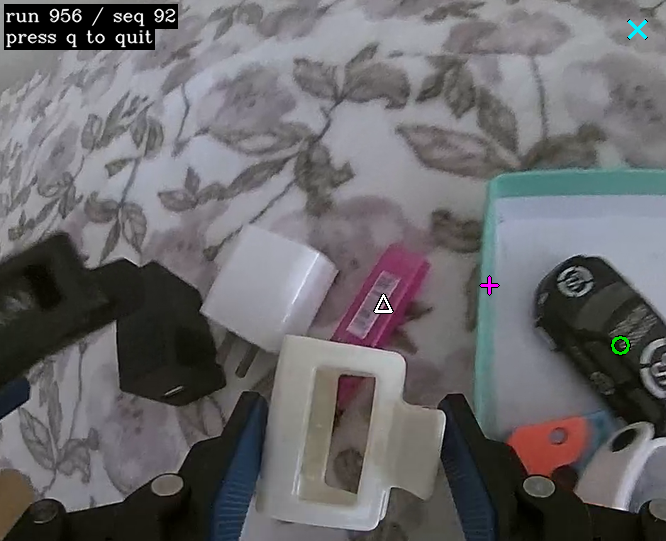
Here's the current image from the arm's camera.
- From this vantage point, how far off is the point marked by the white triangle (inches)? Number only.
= 6.5
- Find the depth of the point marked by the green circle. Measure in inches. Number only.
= 4.3
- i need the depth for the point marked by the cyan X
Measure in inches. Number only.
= 7.0
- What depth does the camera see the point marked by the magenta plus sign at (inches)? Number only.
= 5.4
